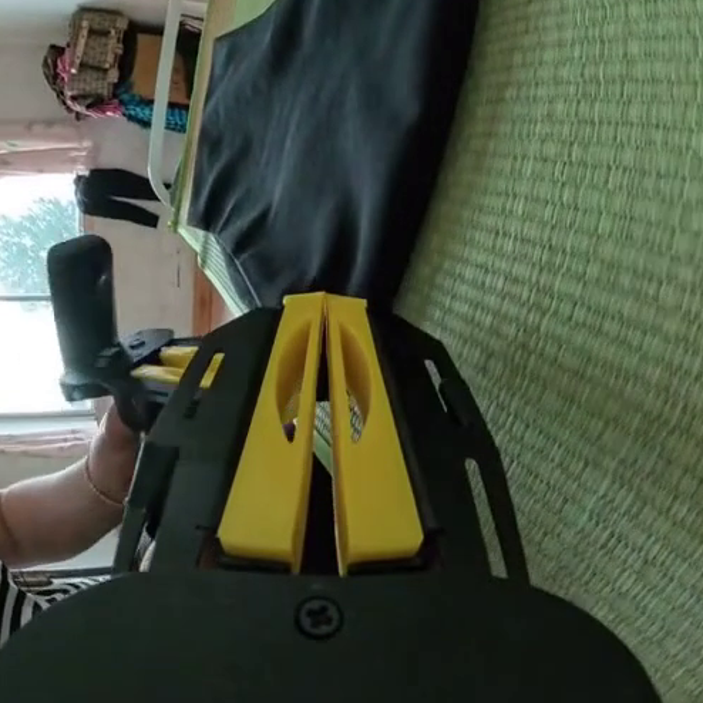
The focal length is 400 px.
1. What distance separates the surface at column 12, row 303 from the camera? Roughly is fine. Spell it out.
three hundred sixty-one centimetres
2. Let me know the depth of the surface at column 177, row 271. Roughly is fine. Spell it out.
four hundred eleven centimetres
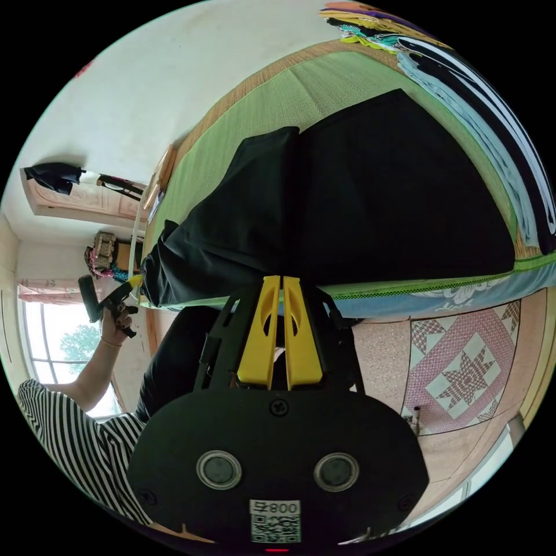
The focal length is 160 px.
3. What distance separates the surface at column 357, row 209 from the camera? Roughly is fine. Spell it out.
twenty-one centimetres
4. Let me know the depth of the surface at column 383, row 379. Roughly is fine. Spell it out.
eighty centimetres
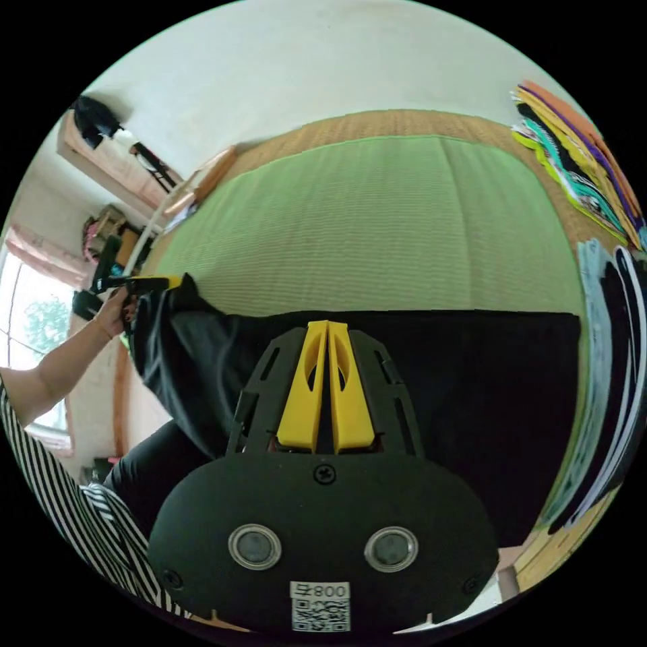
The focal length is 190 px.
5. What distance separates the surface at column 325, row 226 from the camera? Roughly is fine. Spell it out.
thirty-nine centimetres
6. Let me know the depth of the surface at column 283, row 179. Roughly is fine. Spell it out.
fifty-three centimetres
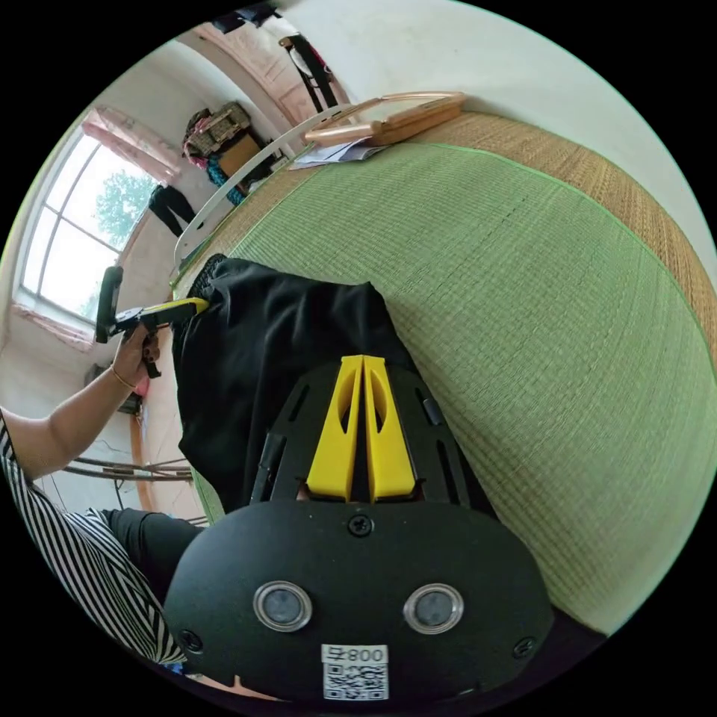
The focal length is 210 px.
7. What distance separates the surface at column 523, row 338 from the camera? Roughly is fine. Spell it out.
twenty-one centimetres
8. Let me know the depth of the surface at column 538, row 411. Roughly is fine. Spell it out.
eighteen centimetres
